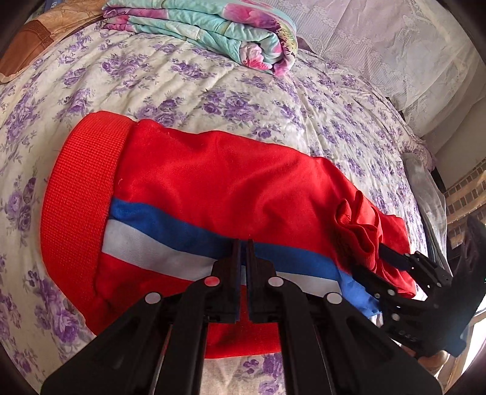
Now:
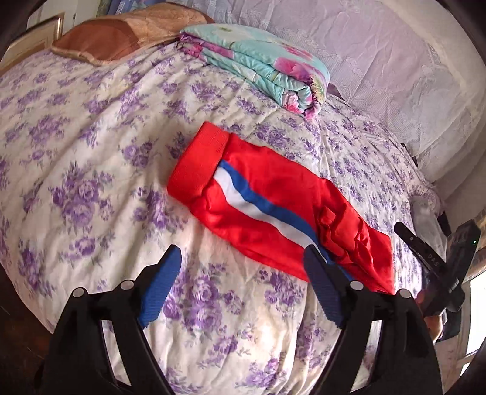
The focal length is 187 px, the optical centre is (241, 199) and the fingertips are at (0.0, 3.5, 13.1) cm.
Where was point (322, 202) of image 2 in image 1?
[328, 194]
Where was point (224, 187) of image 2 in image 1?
[129, 254]
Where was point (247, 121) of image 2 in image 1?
[188, 90]
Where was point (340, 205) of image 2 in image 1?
[352, 194]
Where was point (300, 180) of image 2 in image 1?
[285, 172]
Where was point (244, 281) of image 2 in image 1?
[223, 385]
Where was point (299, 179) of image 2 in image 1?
[283, 170]
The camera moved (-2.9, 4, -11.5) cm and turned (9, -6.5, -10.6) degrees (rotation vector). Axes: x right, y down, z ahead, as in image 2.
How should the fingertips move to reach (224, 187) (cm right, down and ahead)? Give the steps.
In image 1: (129, 254)
Lens distortion: too large to triangulate
Depth by eye ≈ 18.7 cm
Right of the camera = (x - centre x) × depth / focal length = (224 - 241) × 18.7 / 187 = -1.7 cm
Down from the camera = (y - centre y) × depth / focal length = (187 - 199) × 18.7 / 187 = -1.2 cm
Offset = (right, down, depth) - fingertips = (-1.7, -1.2, 18.7) - (0.0, 3.5, 13.1) = (-1.7, -4.7, 5.6) cm
Between the fingers? no
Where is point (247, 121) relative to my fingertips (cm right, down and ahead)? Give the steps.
In image 1: (188, 90)
Lens distortion: too large to triangulate
Depth by eye ≈ 31.7 cm
Right of the camera ≈ 1.1 cm
Down from the camera ≈ -14.0 cm
Offset = (right, down, depth) - fingertips = (1.1, -14.0, 31.7) - (0.0, 3.5, 13.1) = (1.1, -17.5, 18.6) cm
Between the fingers? no
